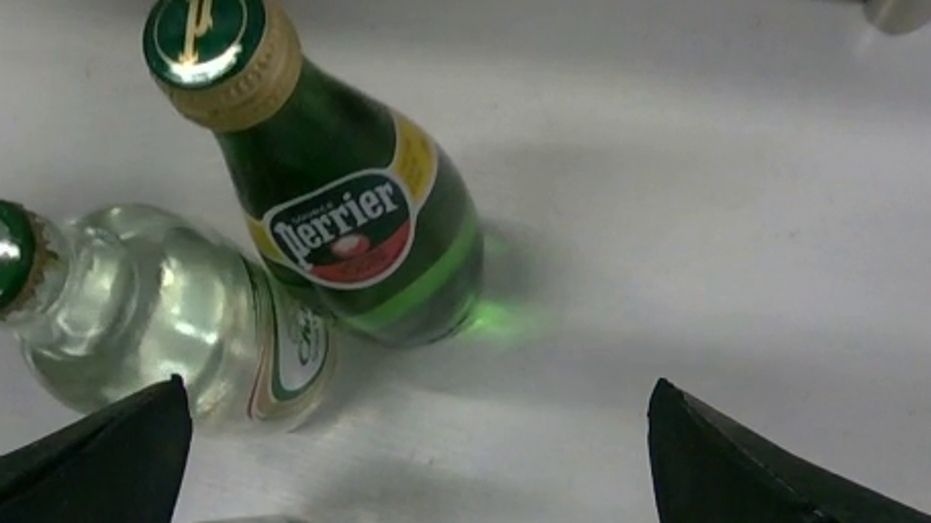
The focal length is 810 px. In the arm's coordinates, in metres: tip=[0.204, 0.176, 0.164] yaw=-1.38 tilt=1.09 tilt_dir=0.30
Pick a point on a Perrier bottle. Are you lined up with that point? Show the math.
Perrier bottle: pixel (360, 217)
Spot straight below the gripper: (522, 441)
Error right in the picture: about -0.026 m
Error up in the picture: about 0.051 m
Picture right, in the arm's axes = (cos(yaw), sin(yaw)) = (cos(-1.38), sin(-1.38)) = (0.190, -0.982)
Picture up, in the arm's axes = (-sin(yaw), cos(yaw)) = (0.982, 0.190)
Move = error right * picture right + error up * picture up = -0.026 * (0.190, -0.982) + 0.051 * (0.982, 0.190) = (0.045, 0.035) m
Goal = tip + move = (0.204, 0.176) + (0.045, 0.035) = (0.249, 0.211) m
Length of the move = sqrt(0.045^2 + 0.035^2) = 0.057 m
Lined up (within 0.02 m)? 0.057 >= 0.02, so no
